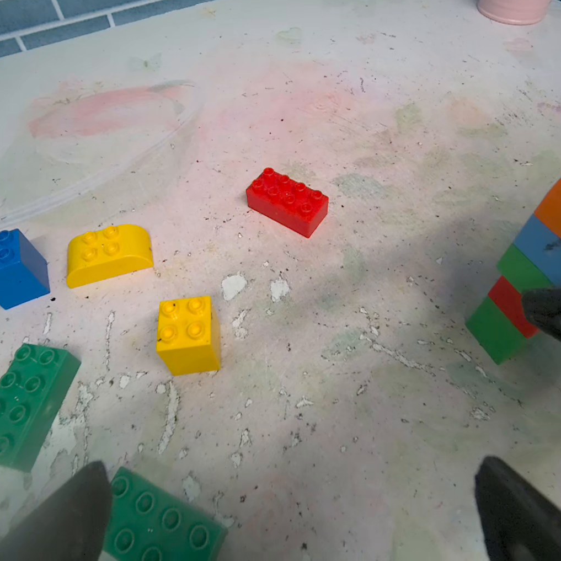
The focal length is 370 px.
You're trying to reach the yellow square brick at pixel (188,335). Move left or right? Tell me briefly. For the yellow square brick at pixel (188,335), it's left.
How far is the green oblong brick at pixel (165,524) from the tool's pointing line, up or down, in the wrist camera image? Tell me briefly. Around 105 mm down, I think.
lateral offset of the green oblong brick at pixel (165,524) from the gripper fingers? Tell me briefly. For the green oblong brick at pixel (165,524): 62 mm to the left.
The green oblong brick at pixel (165,524) — how far ahead of the fingertips along the approach axis? Tell me briefly. Around 45 mm to go.
Would the gripper still be short of the yellow square brick at pixel (188,335) after advancing 190 mm in the direction it points? No.
